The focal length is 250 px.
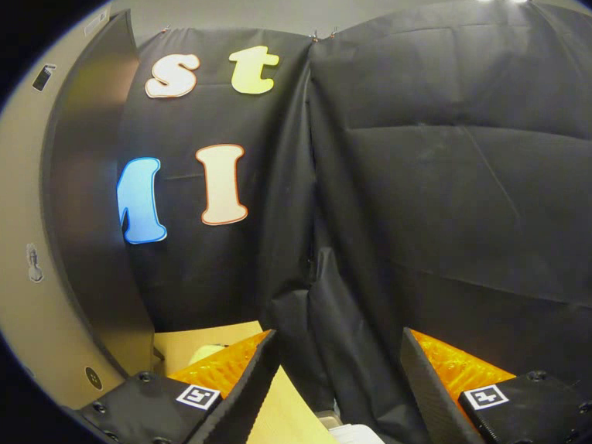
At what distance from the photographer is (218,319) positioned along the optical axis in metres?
0.88

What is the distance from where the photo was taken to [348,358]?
76.7 cm

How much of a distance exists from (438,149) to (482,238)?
23.6 centimetres

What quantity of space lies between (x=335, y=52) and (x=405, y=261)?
2.770 feet

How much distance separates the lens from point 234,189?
0.85 metres

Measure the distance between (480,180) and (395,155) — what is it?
0.23 metres

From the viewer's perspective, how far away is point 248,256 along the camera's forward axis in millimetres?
917

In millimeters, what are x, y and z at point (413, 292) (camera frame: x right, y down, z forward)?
(277, 193, 517)

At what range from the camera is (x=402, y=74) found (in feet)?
1.61

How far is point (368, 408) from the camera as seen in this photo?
0.75m

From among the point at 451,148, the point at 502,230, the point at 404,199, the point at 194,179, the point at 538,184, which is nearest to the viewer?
the point at 538,184

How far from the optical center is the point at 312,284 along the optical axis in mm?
907

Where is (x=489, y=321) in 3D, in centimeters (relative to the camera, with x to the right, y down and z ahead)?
(38.5, 23.4, 34.7)

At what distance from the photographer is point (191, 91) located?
0.71 m

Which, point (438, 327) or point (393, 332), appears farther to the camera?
point (393, 332)

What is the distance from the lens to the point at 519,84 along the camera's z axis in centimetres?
25.3

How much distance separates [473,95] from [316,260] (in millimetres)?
775

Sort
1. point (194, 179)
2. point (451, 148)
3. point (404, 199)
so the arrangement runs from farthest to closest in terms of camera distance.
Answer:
1. point (194, 179)
2. point (404, 199)
3. point (451, 148)

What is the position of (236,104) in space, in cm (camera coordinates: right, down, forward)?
(-23.7, -48.3, 78.8)

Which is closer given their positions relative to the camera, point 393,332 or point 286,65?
point 393,332

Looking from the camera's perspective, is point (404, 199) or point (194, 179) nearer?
point (404, 199)

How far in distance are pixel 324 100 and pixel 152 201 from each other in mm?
678

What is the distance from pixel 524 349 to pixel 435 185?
1.508 feet
